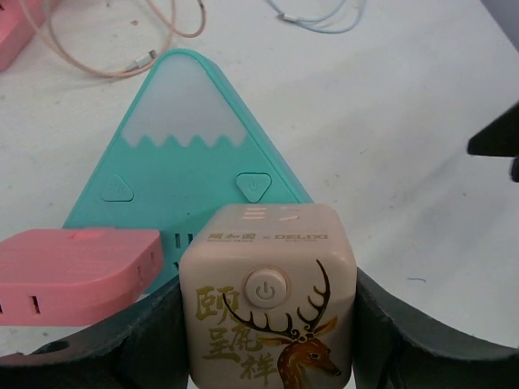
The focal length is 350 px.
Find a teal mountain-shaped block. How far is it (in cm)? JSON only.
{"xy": [184, 164], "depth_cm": 16.4}
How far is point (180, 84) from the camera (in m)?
0.155
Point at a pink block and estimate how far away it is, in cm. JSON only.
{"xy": [80, 272], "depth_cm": 12.1}
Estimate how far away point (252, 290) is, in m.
0.107
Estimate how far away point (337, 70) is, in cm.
40.1
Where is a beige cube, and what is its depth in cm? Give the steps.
Location: (264, 295)
Edge pixels: (183, 298), (353, 298)
Apparent size = 353 - 183 = 170 px
True size ≈ 5.3 cm
Depth = focal length * true size / apparent size = 350 * 5.3 / 170 = 10.9 cm
